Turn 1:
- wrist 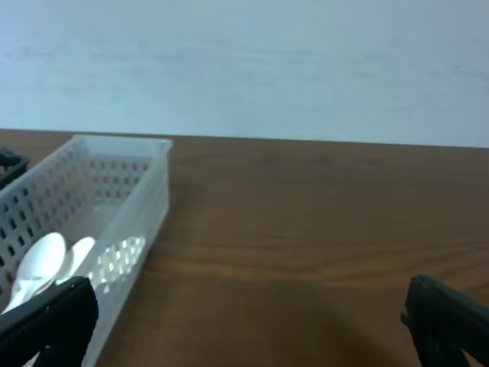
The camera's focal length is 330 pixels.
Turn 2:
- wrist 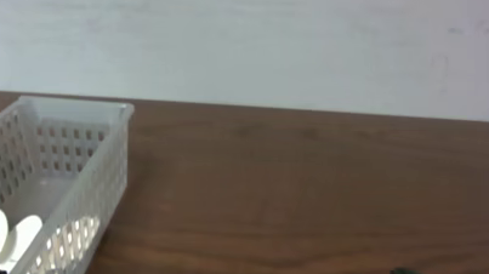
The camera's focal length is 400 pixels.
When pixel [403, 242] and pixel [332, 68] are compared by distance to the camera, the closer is pixel [403, 242].
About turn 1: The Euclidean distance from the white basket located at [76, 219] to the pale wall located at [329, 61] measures 43.1 cm.
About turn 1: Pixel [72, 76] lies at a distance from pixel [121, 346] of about 48.6 cm.
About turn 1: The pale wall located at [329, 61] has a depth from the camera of 52.2 cm.
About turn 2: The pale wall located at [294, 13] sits 54.2 cm from the camera.
